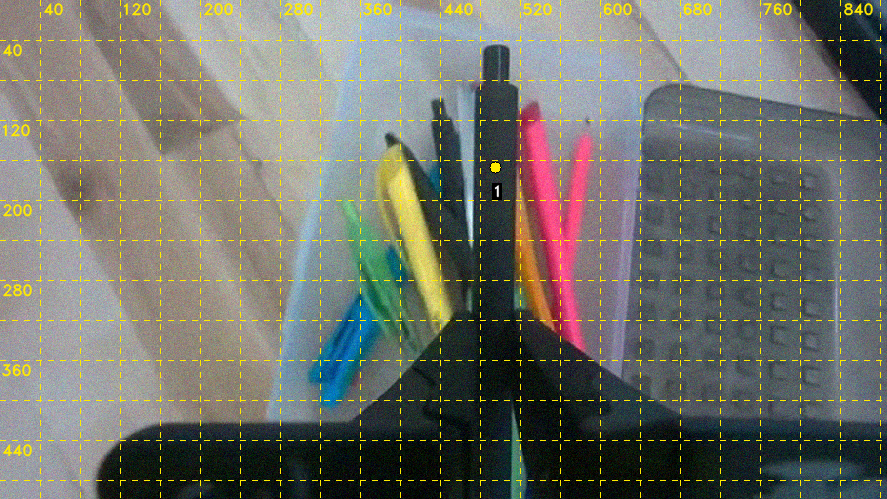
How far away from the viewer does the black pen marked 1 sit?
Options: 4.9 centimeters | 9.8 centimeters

9.8 centimeters

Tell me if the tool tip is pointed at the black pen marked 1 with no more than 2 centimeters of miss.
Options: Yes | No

No

